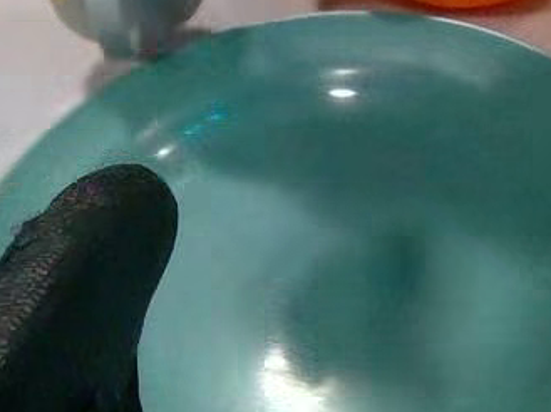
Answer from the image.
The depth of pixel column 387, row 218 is 9.4 in.
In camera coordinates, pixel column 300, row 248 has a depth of 9.3 in.
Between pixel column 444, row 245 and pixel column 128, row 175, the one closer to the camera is pixel column 128, row 175.
